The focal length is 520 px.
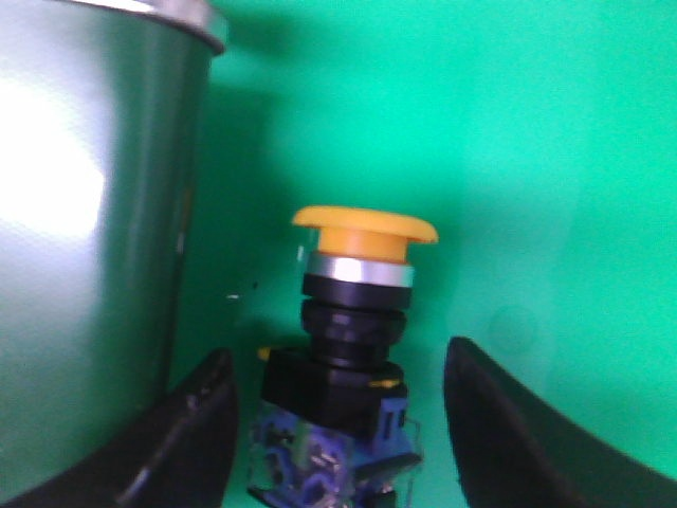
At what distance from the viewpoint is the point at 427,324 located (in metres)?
0.165

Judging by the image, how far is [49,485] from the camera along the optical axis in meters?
0.067

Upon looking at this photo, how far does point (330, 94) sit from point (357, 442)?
0.100 meters

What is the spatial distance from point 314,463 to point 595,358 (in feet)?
0.345

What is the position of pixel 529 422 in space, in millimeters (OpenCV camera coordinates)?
(29, 27, 80)

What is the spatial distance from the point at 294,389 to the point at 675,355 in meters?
0.133

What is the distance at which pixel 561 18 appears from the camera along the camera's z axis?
16.8 cm

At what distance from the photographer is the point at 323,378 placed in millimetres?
116

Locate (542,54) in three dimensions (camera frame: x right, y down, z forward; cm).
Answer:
(6.6, -6.0, 16.8)

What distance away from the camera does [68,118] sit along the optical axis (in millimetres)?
86

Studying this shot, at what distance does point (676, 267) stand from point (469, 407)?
117 mm

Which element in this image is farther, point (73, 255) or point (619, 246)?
point (619, 246)

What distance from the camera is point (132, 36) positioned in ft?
0.285

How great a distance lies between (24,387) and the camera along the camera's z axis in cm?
8.8

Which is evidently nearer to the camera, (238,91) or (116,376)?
(116,376)

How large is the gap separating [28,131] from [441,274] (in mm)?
120

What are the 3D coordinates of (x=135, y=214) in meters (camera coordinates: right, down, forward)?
(-0.034, -0.005, 0.089)

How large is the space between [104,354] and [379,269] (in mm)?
60

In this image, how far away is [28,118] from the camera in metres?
0.085

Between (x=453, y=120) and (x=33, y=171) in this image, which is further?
(x=453, y=120)

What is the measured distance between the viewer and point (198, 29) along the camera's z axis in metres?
0.092
